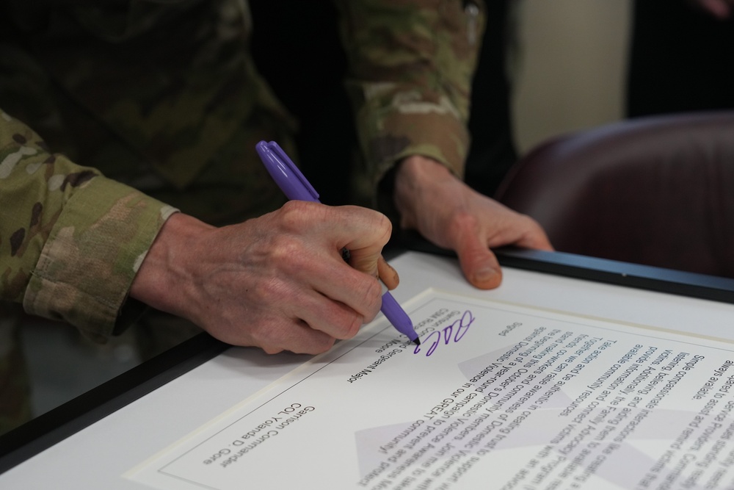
distance from camera to the uniform cuff at (95,256) in millimetres?
643 mm.

Can you tell how far the purple marker pen is from the camera in millimetres?
652 mm.

How long is the pen clip physically in millimetres?
43 mm.

Measure the purple handwritten signature at (446,334) to the uniform cuff at (95,256), straight line. [millimetres]
197 mm.

The purple marker pen: how long in millimetres?
141 mm.

